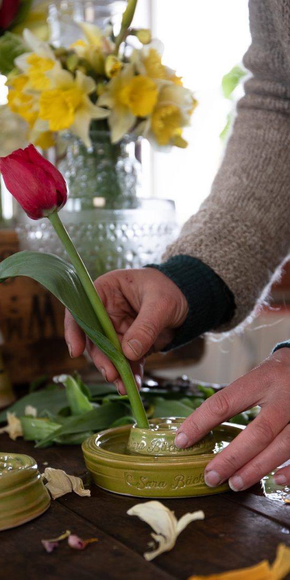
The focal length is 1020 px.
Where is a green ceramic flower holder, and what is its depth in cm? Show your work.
Location: (153, 460)
Edges: (85, 462), (238, 434)
Size in pixels = sqrt((238 - 85)^2 + (462 - 434)^2) = 156 px
Real size ≈ 13.4 cm
Distance from the camera = focal length * real size / size in pixels = 1020 * 13.4 / 156 = 87.6 cm
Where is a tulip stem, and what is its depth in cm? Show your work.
Location: (102, 318)
Edges: (54, 212), (148, 426)
Size in pixels = sqrt((148 - 54)^2 + (426 - 212)^2) = 234 px
Real size ≈ 20.8 cm
Distance from the camera = focal length * real size / size in pixels = 1020 * 20.8 / 234 = 90.7 cm
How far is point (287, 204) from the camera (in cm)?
116.8
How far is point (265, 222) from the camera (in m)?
1.151
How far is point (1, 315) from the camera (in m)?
1.414
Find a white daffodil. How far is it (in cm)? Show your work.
Location: (69, 103)
Edges: (53, 67), (89, 145)
Size in pixels = sqrt((89 - 53)^2 + (145 - 67)^2) = 86 px
Real size ≈ 10.7 cm
Distance from the camera = focal length * real size / size in pixels = 1020 * 10.7 / 86 = 126.9 cm
